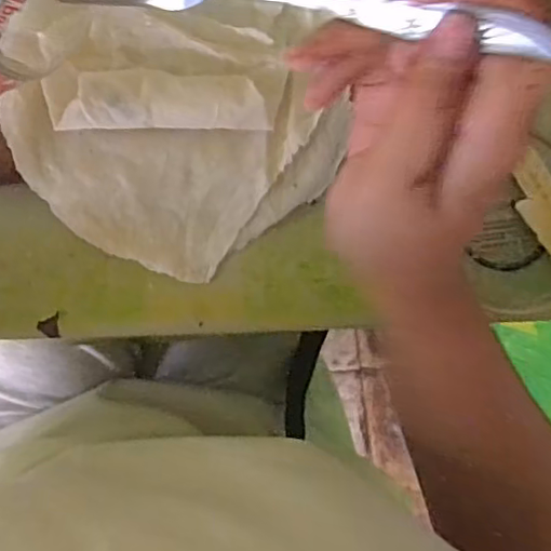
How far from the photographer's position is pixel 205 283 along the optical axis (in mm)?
357

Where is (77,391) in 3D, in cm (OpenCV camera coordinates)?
(-15.3, 8.6, 47.6)

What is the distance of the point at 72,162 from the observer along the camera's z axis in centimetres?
31.8

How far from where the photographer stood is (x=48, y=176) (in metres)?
0.315

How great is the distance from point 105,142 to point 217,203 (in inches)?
2.80

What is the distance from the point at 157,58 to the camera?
0.327m

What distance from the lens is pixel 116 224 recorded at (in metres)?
0.337

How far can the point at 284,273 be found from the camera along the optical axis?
1.227 ft

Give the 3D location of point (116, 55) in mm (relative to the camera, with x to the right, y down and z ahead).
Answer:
(-88, -121, 321)

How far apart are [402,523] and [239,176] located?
0.558 feet

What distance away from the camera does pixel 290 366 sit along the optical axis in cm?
54.6

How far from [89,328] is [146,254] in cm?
5.2

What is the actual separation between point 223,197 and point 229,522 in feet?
0.511

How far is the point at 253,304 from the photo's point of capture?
363 millimetres

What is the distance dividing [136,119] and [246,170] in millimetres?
67

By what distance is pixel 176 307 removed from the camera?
0.354 metres

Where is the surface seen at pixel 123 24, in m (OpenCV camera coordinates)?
(-0.081, -0.136, 0.311)
